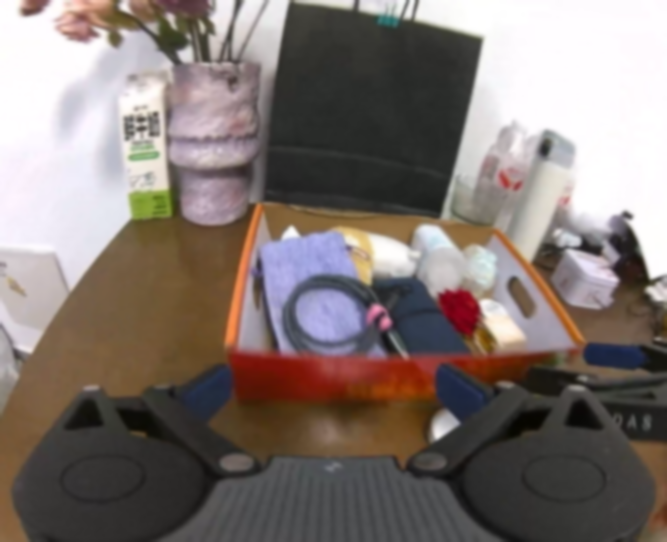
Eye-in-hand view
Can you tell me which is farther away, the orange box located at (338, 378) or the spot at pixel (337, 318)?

The spot at pixel (337, 318).

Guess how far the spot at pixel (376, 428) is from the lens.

24.4 cm.

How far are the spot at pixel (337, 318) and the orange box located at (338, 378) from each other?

7.3 cm.

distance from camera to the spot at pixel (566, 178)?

38.3 cm.

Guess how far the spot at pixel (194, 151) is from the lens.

38.2 cm.

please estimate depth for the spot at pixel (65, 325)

27.4 cm.

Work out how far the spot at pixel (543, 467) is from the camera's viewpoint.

4.8 cm.

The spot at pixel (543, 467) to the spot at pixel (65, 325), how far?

40.9 cm.

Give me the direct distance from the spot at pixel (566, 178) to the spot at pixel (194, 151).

51.9 cm.

